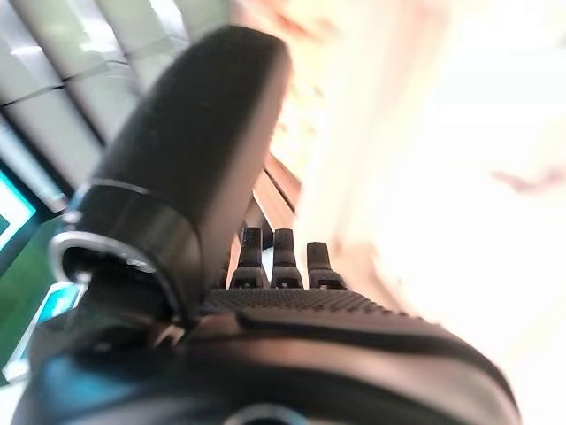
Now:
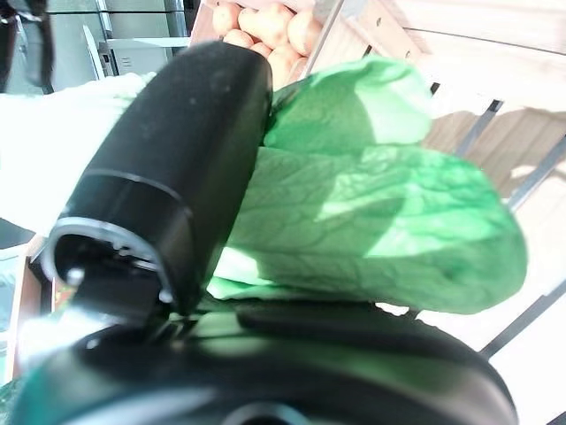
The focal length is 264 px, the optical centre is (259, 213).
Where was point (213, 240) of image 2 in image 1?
on the gripper
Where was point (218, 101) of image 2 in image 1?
on the gripper
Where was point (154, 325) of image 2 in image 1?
on the gripper
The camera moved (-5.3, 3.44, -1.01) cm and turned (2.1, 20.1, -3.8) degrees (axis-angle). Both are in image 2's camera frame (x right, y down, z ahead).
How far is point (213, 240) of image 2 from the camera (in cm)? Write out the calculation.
Match in image 1: it moves with the camera, so can't triangulate
Depth by eye ≈ 6.2 cm
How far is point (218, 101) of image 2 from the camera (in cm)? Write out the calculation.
Match in image 1: it moves with the camera, so can't triangulate
Depth by eye ≈ 6.9 cm
